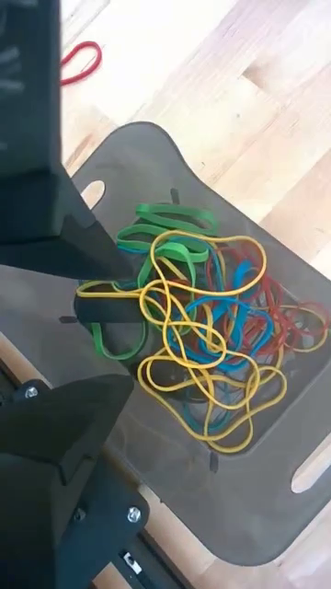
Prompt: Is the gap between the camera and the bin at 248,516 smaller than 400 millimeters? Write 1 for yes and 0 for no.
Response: 1

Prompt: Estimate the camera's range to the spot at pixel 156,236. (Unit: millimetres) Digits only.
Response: 218

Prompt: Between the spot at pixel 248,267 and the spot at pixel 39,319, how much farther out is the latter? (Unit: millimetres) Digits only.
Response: 31

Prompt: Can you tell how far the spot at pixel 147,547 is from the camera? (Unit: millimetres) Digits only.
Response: 199

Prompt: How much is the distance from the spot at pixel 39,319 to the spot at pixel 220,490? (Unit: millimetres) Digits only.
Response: 180

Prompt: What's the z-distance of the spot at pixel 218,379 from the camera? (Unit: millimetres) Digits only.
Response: 197

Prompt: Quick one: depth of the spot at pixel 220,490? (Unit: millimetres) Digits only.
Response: 207

